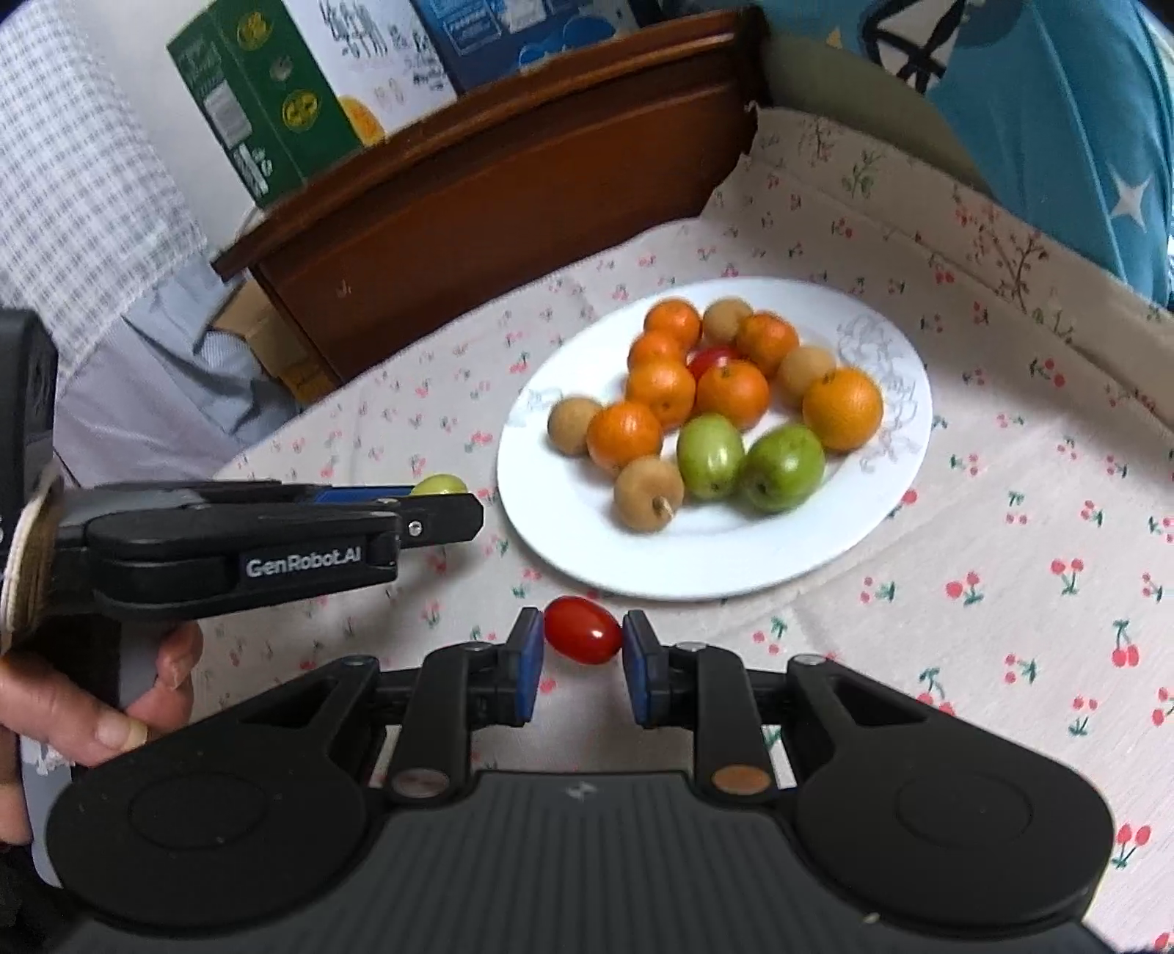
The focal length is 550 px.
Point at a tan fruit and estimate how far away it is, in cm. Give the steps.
Pixel: (650, 488)
Opposite edges: (640, 458), (658, 530)
Span in pixels = √((658 - 640)² + (530 - 458)²) = 74 px
Real span ≈ 2.8 cm
Depth = focal length × real span / span in pixels = 550 × 2.8 / 74 = 20.8 cm
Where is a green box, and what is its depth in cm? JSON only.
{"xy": [254, 127], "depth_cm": 29.9}
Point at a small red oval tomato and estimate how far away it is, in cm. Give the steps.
Pixel: (577, 624)
Opposite edges: (568, 656), (595, 603)
Span in pixels = √((595 - 568)² + (656 - 603)²) = 59 px
Real span ≈ 1.7 cm
Depth = focal length × real span / span in pixels = 550 × 1.7 / 59 = 15.8 cm
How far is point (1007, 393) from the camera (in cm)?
18.9
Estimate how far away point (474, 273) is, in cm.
43.1
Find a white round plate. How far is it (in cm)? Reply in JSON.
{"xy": [719, 551], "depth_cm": 19.4}
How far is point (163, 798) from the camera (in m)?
0.043
